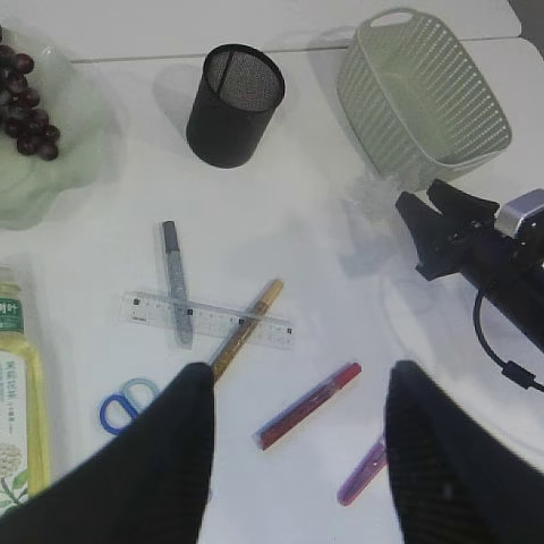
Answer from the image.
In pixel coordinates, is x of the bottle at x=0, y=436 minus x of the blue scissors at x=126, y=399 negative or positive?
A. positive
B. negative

B. negative

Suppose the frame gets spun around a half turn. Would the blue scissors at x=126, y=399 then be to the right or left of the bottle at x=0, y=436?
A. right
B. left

B. left

